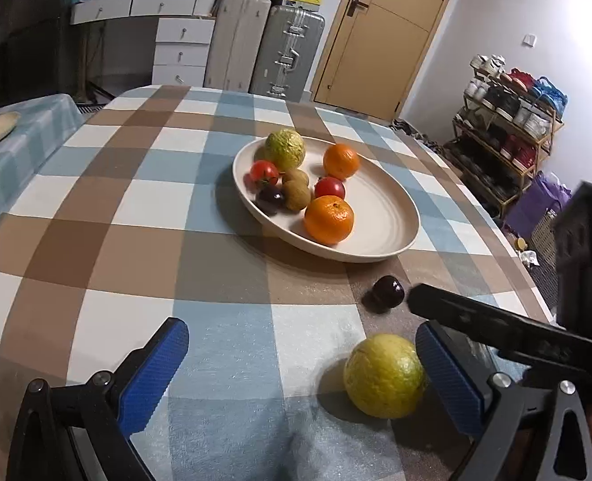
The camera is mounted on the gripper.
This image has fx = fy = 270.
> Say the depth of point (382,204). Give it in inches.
~13.8 in
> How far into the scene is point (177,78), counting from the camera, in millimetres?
~1523 mm
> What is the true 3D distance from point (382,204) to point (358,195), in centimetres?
~3.6 cm
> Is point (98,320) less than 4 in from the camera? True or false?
false
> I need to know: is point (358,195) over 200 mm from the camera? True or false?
true
